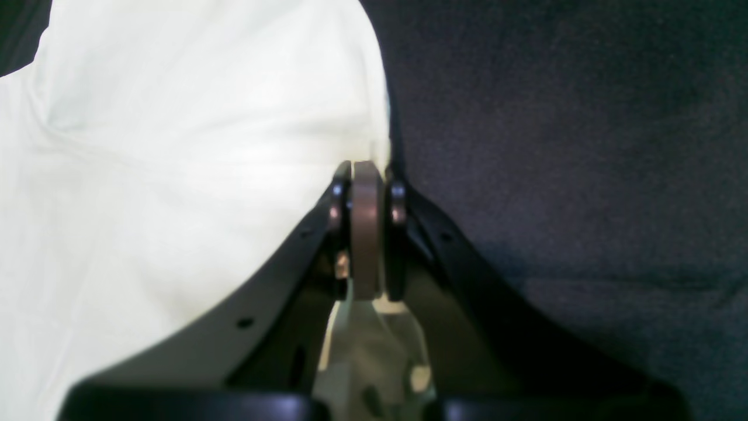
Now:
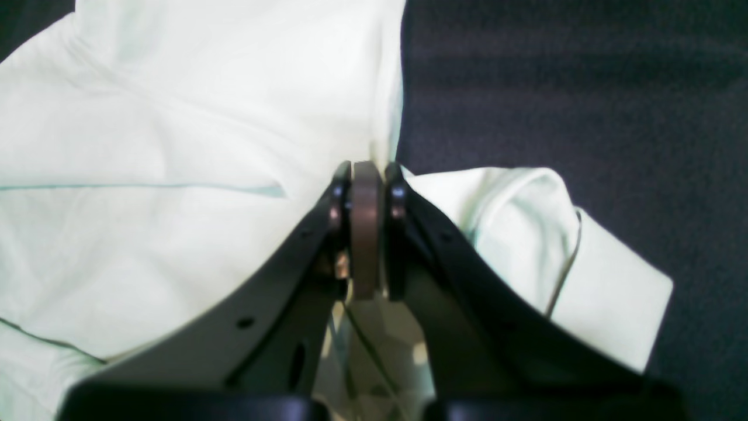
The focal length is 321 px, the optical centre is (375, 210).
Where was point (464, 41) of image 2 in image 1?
hidden
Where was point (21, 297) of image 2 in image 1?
out of view
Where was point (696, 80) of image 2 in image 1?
[675, 308]
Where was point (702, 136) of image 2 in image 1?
[689, 369]
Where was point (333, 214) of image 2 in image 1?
on the gripper
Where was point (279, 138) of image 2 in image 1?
hidden
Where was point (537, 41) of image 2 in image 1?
[498, 261]
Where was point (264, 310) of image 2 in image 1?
on the gripper
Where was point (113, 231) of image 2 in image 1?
out of view
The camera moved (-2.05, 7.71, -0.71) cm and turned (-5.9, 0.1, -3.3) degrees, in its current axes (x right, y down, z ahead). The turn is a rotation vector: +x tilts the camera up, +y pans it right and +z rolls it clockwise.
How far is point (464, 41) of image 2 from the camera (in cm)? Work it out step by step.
In image 1: hidden, so can't triangulate
Estimated depth ≈ 13.4 cm
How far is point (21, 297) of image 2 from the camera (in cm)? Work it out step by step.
In image 1: out of view, so can't triangulate
Estimated depth ≈ 16.1 cm
